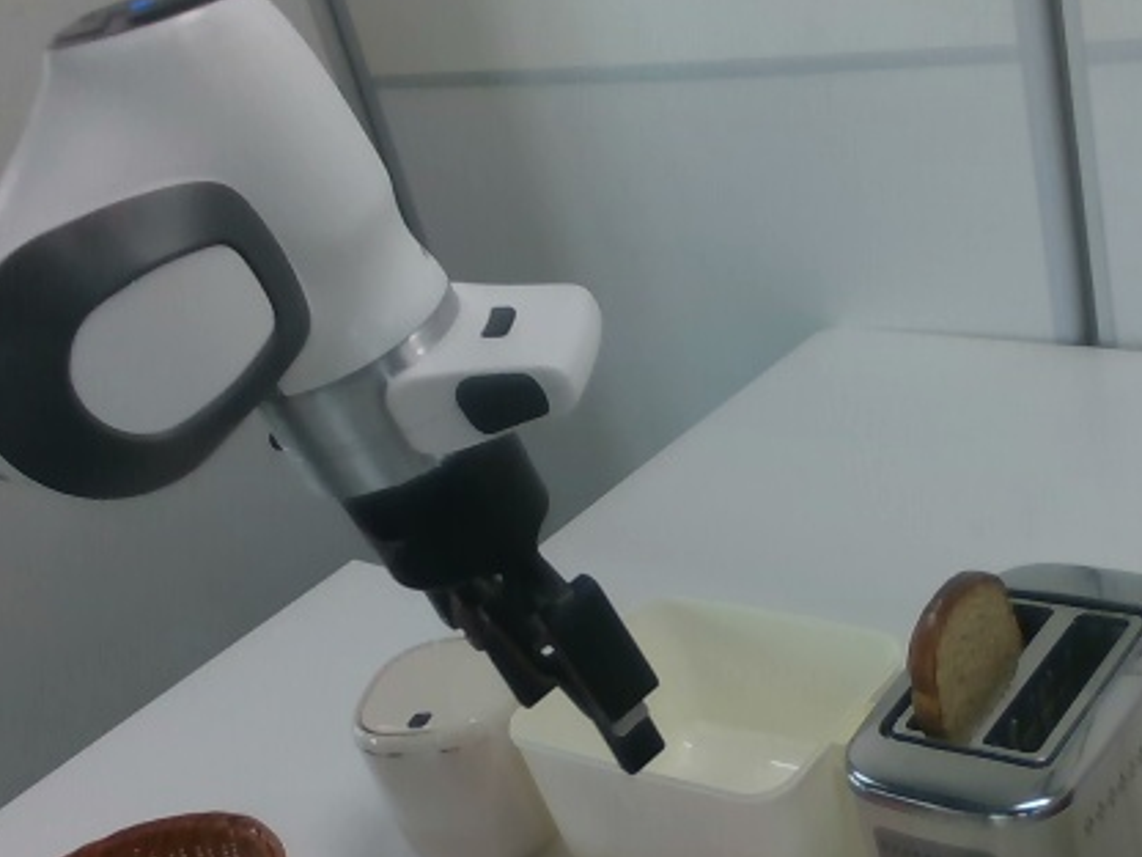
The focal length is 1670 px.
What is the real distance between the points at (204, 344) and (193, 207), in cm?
4.4
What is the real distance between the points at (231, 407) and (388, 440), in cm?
7.1
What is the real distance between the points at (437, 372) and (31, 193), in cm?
14.4
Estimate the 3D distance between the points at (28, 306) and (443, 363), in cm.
14.4
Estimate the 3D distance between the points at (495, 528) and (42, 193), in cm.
20.3
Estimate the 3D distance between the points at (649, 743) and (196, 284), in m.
0.274
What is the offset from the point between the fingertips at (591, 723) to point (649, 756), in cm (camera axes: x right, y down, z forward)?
3.0, 1.2, -4.6
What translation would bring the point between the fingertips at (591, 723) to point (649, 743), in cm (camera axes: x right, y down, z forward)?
3.0, 0.6, -4.7
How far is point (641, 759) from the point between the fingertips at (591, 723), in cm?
5.7
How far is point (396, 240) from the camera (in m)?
0.604
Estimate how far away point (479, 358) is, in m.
0.607
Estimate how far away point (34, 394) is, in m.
0.516
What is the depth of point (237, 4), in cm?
54.8
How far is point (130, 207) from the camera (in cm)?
53.1
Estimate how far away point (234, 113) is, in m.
0.546
